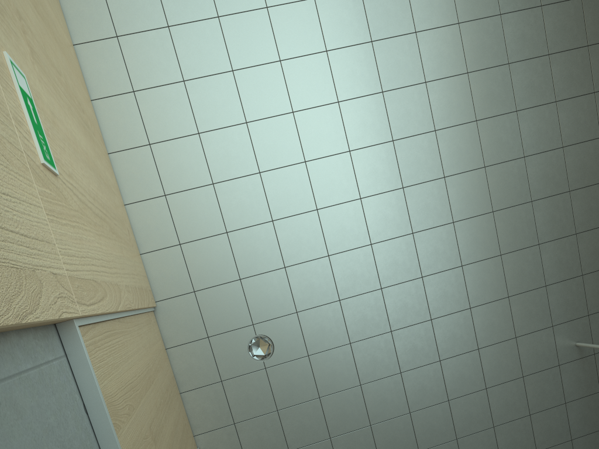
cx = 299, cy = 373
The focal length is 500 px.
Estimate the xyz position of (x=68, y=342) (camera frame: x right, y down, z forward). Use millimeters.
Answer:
(-637, -83, 1369)

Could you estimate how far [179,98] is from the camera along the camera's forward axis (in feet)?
10.5

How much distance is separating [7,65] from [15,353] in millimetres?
900

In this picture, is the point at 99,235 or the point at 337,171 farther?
the point at 337,171

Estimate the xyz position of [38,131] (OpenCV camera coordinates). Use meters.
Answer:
(-0.77, -0.72, 1.48)

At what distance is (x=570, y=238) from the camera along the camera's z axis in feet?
12.5

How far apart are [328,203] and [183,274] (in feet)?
3.66

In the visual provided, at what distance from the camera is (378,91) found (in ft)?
11.2

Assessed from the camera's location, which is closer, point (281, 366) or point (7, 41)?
point (7, 41)

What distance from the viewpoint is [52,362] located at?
1.25 metres

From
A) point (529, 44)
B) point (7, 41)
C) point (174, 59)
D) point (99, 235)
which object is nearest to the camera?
point (7, 41)

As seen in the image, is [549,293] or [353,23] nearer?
[353,23]

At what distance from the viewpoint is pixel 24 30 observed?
1.73m

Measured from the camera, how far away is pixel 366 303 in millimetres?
3606

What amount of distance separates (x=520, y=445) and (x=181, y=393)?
270 cm

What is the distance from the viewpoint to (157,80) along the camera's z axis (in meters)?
3.15

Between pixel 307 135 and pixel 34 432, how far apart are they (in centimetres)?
297

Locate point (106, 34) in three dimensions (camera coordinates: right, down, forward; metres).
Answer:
(-1.19, -2.09, 3.06)

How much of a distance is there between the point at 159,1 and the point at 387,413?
310 cm

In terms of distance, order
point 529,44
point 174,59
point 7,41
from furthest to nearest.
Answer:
point 529,44 → point 174,59 → point 7,41

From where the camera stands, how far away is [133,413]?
180 cm

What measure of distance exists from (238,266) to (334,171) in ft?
3.06

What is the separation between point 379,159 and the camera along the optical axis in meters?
3.47
